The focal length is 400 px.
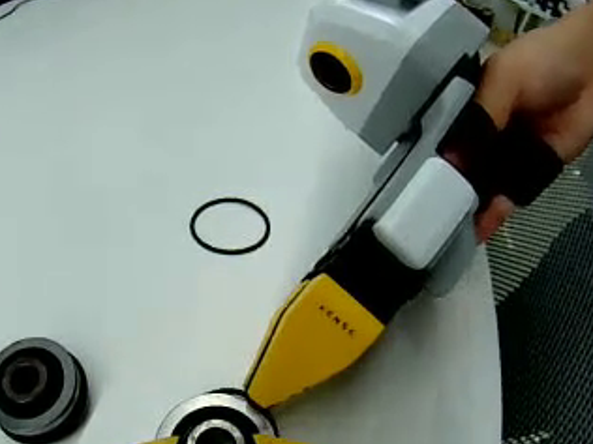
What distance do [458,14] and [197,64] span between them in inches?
12.48

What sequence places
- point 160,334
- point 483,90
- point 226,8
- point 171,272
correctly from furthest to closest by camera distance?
point 226,8 → point 171,272 → point 160,334 → point 483,90

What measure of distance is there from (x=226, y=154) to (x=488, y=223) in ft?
0.574

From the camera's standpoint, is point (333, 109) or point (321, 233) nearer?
point (333, 109)

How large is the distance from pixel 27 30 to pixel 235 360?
0.721 metres

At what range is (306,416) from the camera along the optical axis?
144 mm

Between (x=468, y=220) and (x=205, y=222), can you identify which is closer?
(x=468, y=220)

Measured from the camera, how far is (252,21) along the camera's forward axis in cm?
55.5

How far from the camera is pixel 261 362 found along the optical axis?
0.402 feet

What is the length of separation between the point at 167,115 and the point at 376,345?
0.786ft

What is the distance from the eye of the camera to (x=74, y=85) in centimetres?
34.5

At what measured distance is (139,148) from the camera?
0.264 m

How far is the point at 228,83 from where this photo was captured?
1.185 ft

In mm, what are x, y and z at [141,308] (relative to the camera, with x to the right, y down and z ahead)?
(-70, 40, 169)

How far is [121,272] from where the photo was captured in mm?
182

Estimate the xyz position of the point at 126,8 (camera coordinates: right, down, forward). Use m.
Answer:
(-0.294, -0.415, 0.625)

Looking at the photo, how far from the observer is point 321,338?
0.393ft

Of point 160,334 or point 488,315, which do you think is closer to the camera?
point 160,334

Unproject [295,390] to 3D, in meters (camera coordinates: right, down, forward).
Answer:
(0.001, 0.054, 0.120)

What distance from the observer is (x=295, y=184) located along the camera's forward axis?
0.828 ft

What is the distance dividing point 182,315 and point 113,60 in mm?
359

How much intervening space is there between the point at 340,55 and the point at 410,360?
0.445ft

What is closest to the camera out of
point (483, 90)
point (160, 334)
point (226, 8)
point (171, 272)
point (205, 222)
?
point (483, 90)
